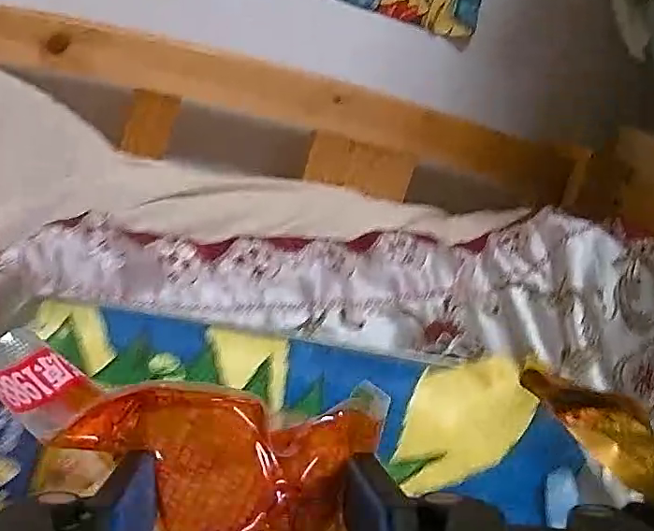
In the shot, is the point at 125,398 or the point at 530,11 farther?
the point at 530,11

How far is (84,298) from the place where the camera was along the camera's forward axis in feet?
1.468

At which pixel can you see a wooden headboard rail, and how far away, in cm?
[151, 64], 64.0 cm

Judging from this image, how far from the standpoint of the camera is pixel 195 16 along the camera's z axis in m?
0.692

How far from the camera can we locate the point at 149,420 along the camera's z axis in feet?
0.493

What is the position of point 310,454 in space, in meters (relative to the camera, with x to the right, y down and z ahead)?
(-0.003, 0.041, 0.148)

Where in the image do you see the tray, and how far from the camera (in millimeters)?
[489,428], 453 millimeters

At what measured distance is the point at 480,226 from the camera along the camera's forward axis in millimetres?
724

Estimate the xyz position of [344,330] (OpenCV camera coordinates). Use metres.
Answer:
(0.015, 0.052, 0.558)

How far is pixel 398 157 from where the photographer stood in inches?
29.20

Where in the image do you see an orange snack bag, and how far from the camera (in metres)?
[225, 494], 0.142 metres

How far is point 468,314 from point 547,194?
28.5 cm

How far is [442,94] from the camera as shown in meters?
0.796

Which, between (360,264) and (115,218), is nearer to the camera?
(115,218)

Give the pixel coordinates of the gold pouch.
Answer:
(611, 437)

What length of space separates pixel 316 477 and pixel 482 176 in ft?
2.213

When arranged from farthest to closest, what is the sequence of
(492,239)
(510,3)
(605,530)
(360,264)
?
(510,3), (492,239), (360,264), (605,530)

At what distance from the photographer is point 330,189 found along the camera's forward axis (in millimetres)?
693

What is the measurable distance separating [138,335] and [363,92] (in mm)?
382

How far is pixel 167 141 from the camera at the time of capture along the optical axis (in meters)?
0.671

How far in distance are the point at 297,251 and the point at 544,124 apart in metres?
0.421
